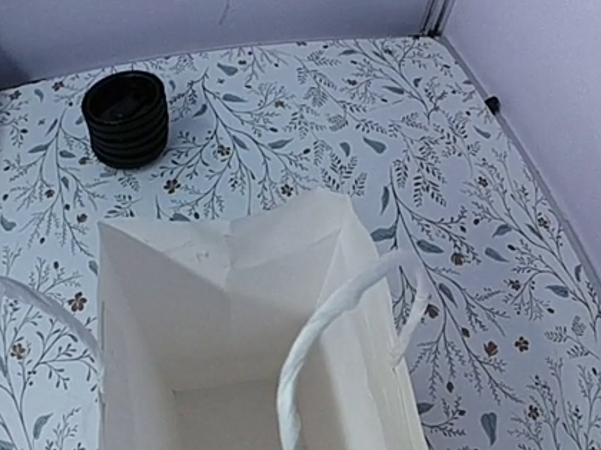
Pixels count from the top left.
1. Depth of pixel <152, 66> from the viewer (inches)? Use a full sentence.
From the lens, pixel <152, 66> is about 24.8 inches away.
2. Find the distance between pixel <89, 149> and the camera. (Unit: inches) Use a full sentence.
Pixel <89, 149> sits 21.2 inches from the camera.
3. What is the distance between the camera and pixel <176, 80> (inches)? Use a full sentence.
The scene depth at pixel <176, 80> is 24.3 inches.
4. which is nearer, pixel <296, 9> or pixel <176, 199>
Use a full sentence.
Between pixel <296, 9> and pixel <176, 199>, the lens is nearest to pixel <176, 199>.
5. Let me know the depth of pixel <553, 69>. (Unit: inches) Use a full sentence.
Looking through the camera, pixel <553, 69> is about 22.2 inches away.
